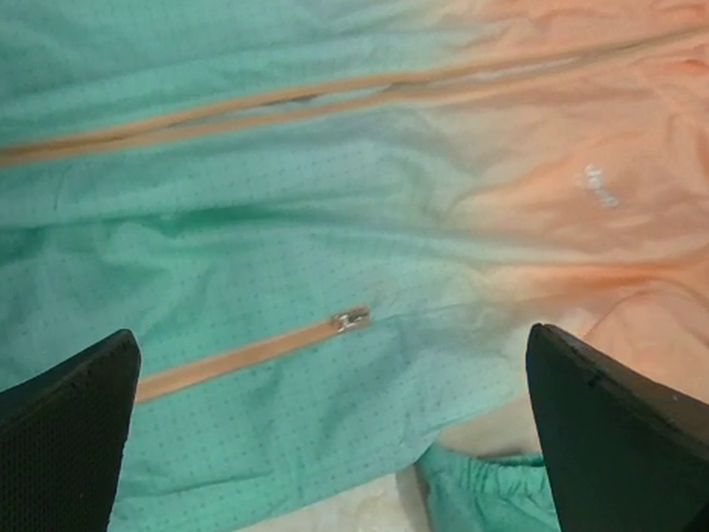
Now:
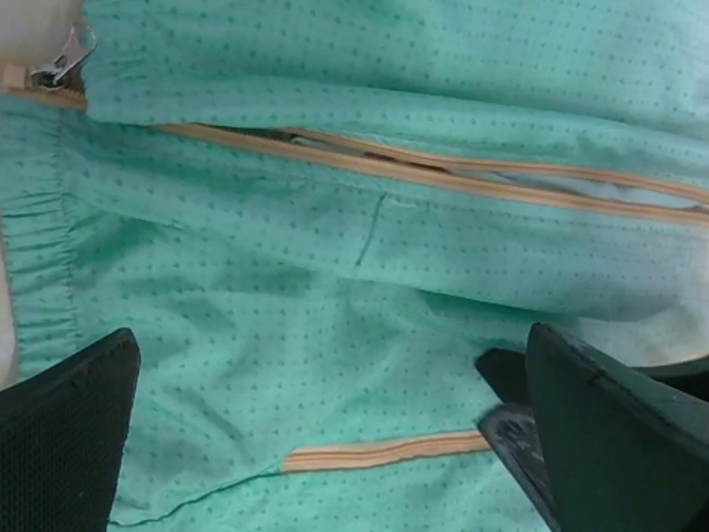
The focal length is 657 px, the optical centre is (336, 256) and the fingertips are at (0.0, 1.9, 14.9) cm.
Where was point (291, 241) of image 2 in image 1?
out of view
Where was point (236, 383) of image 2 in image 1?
[10, 334]
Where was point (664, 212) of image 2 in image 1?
[352, 103]
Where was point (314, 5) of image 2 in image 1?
out of view
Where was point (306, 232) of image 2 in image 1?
[0, 200]
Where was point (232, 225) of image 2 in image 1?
out of view
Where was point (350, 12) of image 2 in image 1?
out of view
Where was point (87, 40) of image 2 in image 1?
out of view
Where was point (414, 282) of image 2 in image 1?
[113, 209]
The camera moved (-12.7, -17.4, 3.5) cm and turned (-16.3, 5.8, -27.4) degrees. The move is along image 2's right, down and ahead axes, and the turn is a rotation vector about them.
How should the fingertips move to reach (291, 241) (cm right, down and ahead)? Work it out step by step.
Same point in image 1: out of view, so can't triangulate
Depth by eye ≈ 22.9 cm
Right of the camera = (x − centre x) × depth / focal length = (291 − 336) × 22.9 / 657 = -1.6 cm
Down from the camera = (y − centre y) × depth / focal length = (241 − 256) × 22.9 / 657 = -0.5 cm
From the fingertips = (right, down, depth) − fingertips = (-1.6, -0.5, 22.9) − (0.0, 1.9, 14.9) = (-1.6, -2.4, 8.0) cm
Is that point where the fingertips would close? no
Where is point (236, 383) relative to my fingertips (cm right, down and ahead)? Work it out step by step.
Same point in image 1: (10, 334)
Lens distortion: small
Without the rotation = (10, 334) rotated by (16.3, -5.8, 27.4) degrees = (-44, -42)
Shift in y = -42 − 383 = -425 px
Pixels from centre = -42 − 256 = -298 px
Depth = (focal length × move down − pixels from centre × move ahead) / shift = (657 × (-17.4) − (-298) × 3.5) / (-425) = (-11431.8 − (-1043)) / (-425) = -10388.8 / (-425) = 24.4 cm
Right of the camera = (x − centre x) × depth / focal length = (236 − 336) × 24.4 / 657 = -3.7 cm
Down from the camera = (y − centre y) × depth / focal length = (383 − 256) × 24.4 / 657 = 4.7 cm
From the fingertips = (right, down, depth) − fingertips = (-3.7, 4.7, 24.4) − (0.0, 1.9, 14.9) = (-3.7, 2.8, 9.5) cm
Is that point where the fingertips would close? no
